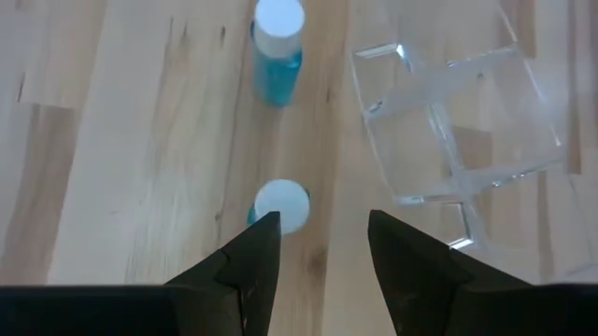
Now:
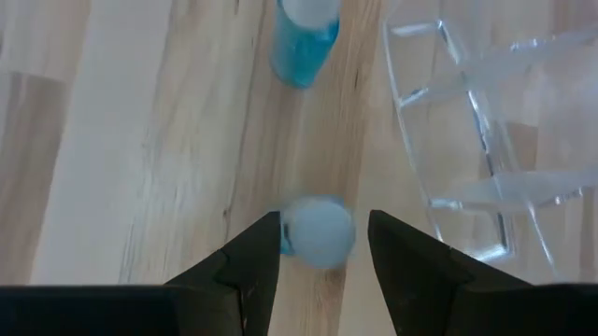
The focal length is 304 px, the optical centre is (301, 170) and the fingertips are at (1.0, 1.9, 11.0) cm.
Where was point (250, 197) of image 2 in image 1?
[239, 202]
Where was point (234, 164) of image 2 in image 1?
[224, 174]
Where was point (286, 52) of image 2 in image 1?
[263, 78]
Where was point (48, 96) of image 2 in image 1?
[61, 123]
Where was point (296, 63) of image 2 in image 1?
[271, 86]
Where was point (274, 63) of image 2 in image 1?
[255, 86]
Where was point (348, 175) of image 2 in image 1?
[324, 179]
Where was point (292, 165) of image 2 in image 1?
[275, 173]
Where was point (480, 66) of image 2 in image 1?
[436, 80]
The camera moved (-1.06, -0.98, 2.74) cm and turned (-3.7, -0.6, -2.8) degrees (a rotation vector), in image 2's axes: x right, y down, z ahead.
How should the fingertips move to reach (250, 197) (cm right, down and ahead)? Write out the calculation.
Same point in image 1: (239, 202)
Lens distortion: small
Without the rotation = (239, 202) rotated by (3.7, 0.6, 2.8) degrees = (242, 179)
Shift in y = 179 - 197 = -18 px
Pixels from centre = 179 - 170 = 9 px
Depth = (focal length * move down - pixels from centre * move ahead) / shift = (304 * (-0.98) - 9 * 2.74) / (-18) = (-297.92 - 24.66) / (-18) = -322.58 / (-18) = 17.9 cm
Right of the camera = (x - centre x) * depth / focal length = (250 - 301) * 17.9 / 304 = -3.0 cm
Down from the camera = (y - centre y) * depth / focal length = (197 - 170) * 17.9 / 304 = 1.6 cm
From the fingertips = (right, down, depth) - fingertips = (-3.0, 1.6, 17.9) - (1.0, 1.9, 11.0) = (-4.0, -0.3, 6.9) cm
Between the fingers? no
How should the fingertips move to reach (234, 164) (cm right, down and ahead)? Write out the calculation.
Same point in image 1: (224, 174)
Lens distortion: small
Without the rotation = (224, 174) rotated by (3.7, 0.6, 2.8) degrees = (228, 151)
Shift in y = 151 - 164 = -13 px
Pixels from centre = 151 - 170 = -19 px
Depth = (focal length * move down - pixels from centre * move ahead) / shift = (304 * (-0.98) - (-19) * 2.74) / (-13) = (-297.92 - (-52.06)) / (-13) = -245.86 / (-13) = 18.9 cm
Right of the camera = (x - centre x) * depth / focal length = (234 - 301) * 18.9 / 304 = -4.2 cm
Down from the camera = (y - centre y) * depth / focal length = (164 - 170) * 18.9 / 304 = -0.4 cm
From the fingertips = (right, down, depth) - fingertips = (-4.2, -0.4, 18.9) - (1.0, 1.9, 11.0) = (-5.2, -2.3, 7.9) cm
Between the fingers? no
